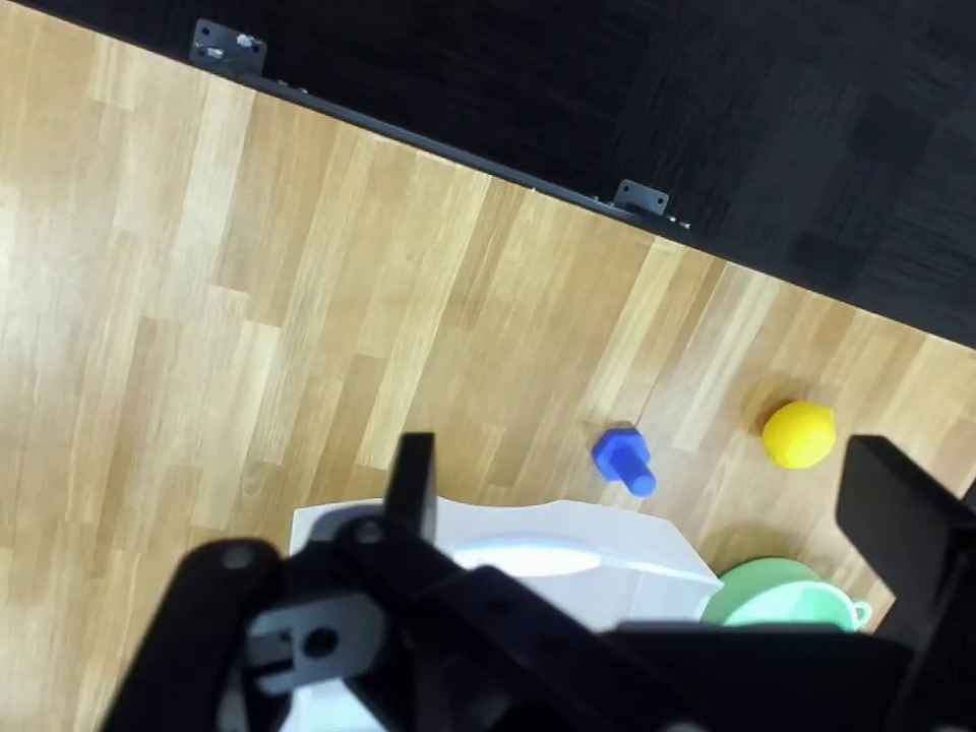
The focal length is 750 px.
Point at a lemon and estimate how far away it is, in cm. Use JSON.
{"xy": [799, 436], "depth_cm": 61.9}
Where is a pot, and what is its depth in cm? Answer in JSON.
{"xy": [758, 589], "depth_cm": 67.3}
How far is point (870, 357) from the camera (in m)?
0.654
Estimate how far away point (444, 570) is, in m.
0.101
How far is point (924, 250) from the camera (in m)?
1.534
